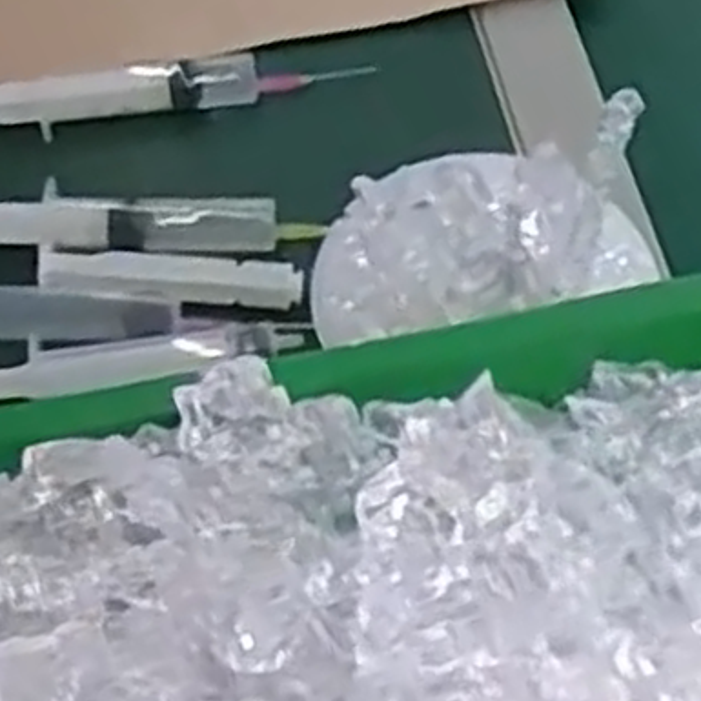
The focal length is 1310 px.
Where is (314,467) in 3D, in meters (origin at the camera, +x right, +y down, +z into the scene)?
(-0.011, 0.034, 0.391)

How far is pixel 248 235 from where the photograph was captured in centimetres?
52.8

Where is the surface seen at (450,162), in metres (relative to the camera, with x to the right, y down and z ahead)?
(0.041, -0.077, 0.545)

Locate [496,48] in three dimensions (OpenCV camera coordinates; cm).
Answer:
(6.6, -13.8, 60.7)

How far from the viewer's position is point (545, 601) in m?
0.355

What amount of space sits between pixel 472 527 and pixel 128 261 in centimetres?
22.1

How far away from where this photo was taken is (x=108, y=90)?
562 mm

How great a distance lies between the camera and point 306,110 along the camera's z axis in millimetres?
588

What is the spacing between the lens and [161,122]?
1.892 ft

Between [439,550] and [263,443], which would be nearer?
[439,550]

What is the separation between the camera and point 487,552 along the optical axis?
356mm

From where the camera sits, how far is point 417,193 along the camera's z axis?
1.723 feet

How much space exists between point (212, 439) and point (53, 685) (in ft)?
0.276

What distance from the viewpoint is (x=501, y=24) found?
23.72 inches

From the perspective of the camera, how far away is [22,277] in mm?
523

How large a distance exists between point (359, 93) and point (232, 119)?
0.192 feet

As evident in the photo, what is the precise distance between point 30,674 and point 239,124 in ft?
1.025

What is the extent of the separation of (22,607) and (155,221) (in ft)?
0.684

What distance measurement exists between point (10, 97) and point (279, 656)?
308 mm
